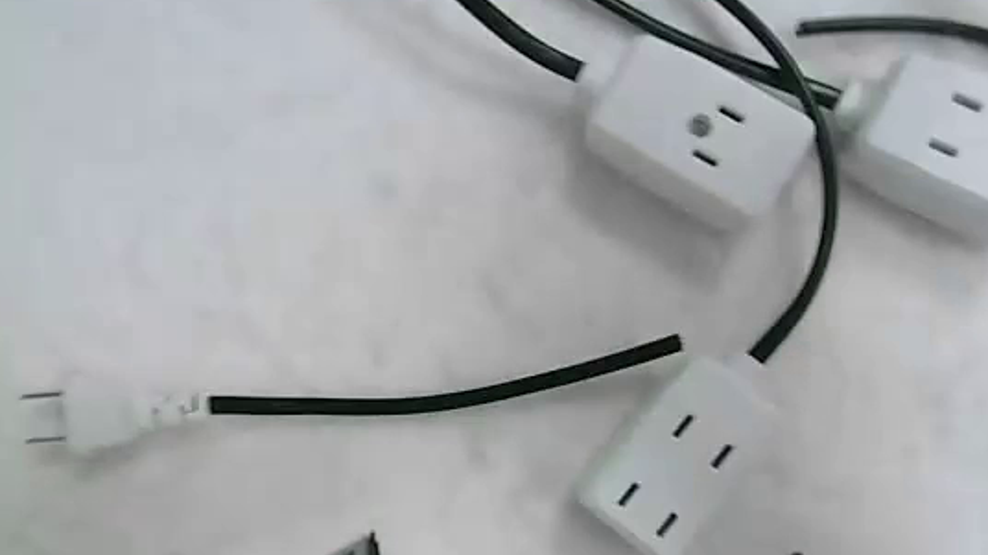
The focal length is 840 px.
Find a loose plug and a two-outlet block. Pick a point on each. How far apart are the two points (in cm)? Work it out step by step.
Loose plug: at (87, 417), depth ≈ 21.6 cm
Two-outlet block: at (679, 460), depth ≈ 20.5 cm
Gap in the image plane ≈ 14.9 cm
Depth gap = 21.6 - 20.5 = 1.1 cm
Total distance = √(gap in the image plane² + depth gap²) = √(14.9² + 1.1²) = 14.9 cm
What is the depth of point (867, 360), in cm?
20.7
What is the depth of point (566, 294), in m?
0.211
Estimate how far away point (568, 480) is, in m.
0.215
